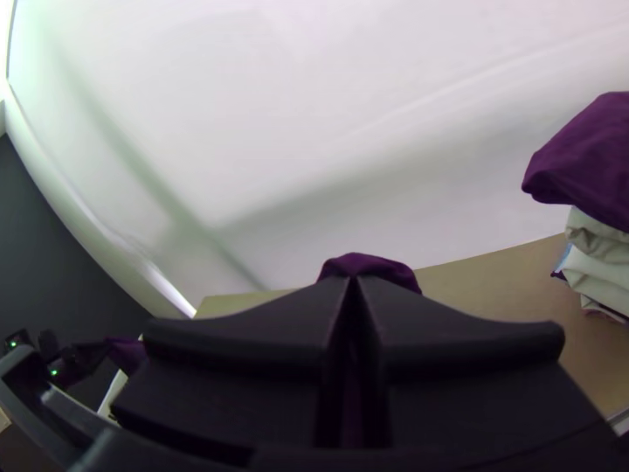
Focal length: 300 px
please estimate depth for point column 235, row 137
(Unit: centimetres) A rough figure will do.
The camera is 50 centimetres from point column 235, row 137.
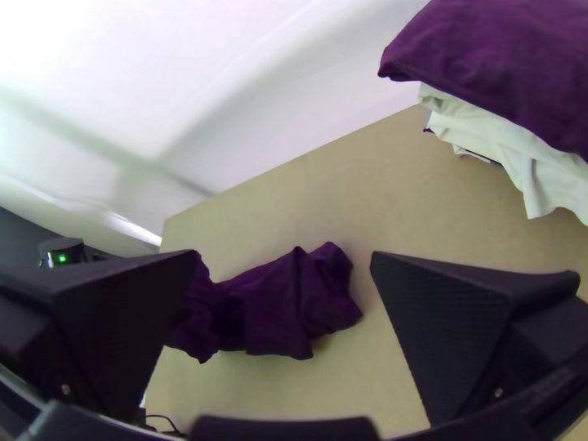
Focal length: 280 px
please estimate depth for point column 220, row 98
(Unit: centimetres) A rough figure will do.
The camera is 54 centimetres from point column 220, row 98.
